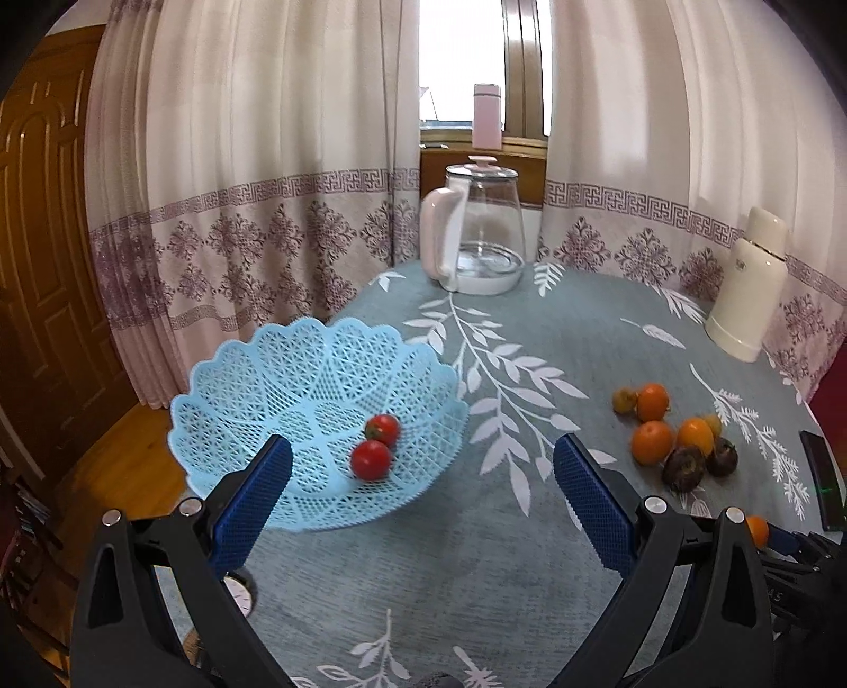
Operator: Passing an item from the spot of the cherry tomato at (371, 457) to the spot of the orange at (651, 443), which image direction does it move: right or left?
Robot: right
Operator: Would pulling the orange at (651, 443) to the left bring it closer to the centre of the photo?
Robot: yes
